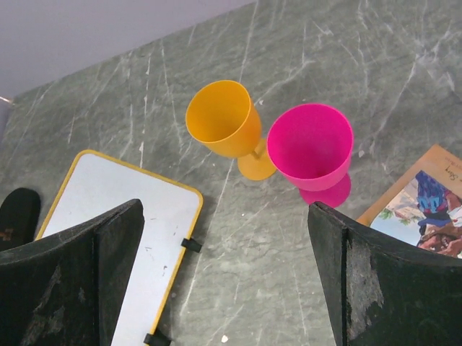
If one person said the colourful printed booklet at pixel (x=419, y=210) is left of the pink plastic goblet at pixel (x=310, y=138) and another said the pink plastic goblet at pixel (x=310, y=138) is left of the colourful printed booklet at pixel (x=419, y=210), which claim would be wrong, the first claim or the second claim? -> the first claim
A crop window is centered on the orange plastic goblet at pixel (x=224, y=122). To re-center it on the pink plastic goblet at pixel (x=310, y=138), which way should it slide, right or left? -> right
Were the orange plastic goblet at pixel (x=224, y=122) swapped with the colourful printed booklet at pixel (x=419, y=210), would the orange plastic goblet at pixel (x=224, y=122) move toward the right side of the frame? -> yes
